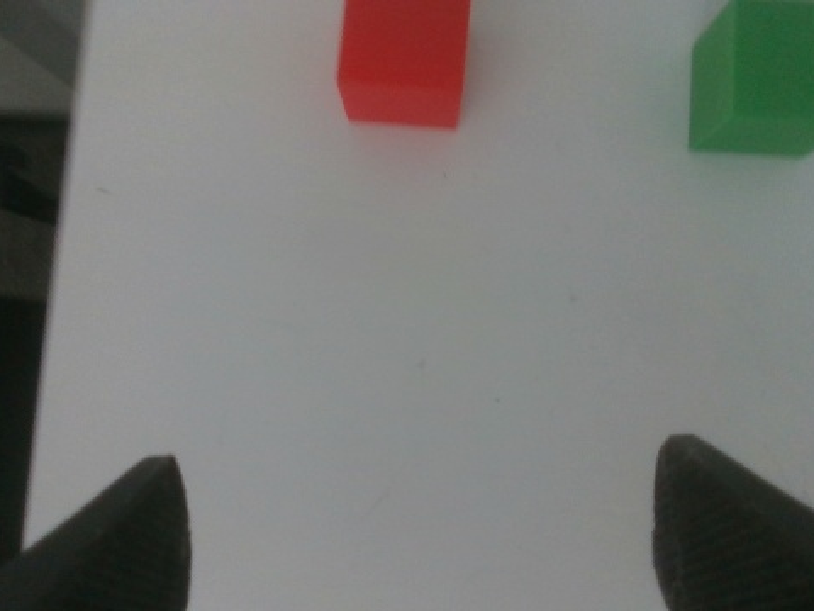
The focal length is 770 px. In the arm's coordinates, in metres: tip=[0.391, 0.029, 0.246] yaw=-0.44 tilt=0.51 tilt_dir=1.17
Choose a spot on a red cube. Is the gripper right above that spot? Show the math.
Red cube: at (402, 63)
Going straight down, the gripper lands at: (432, 436)
Gap right in the picture ≈ -0.005 m
Gap up in the picture ≈ 0.141 m
Picture right, in the arm's axes = (cos(yaw), sin(yaw)) = (cos(-0.44), sin(-0.44)) = (0.905, -0.426)
Picture up, in the arm's axes = (-sin(yaw), cos(yaw)) = (0.426, 0.905)
Move = gap right * picture right + gap up * picture up = -0.005 * (0.905, -0.426) + 0.141 * (0.426, 0.905) = (0.056, 0.130) m
New position = tip + move = (0.391, 0.029) + (0.056, 0.130) = (0.447, 0.159) m
Length of the move = sqrt(0.056^2 + 0.130^2) = 0.142 m
Lined up (within 0.02 m)? 0.142 >= 0.02, so no
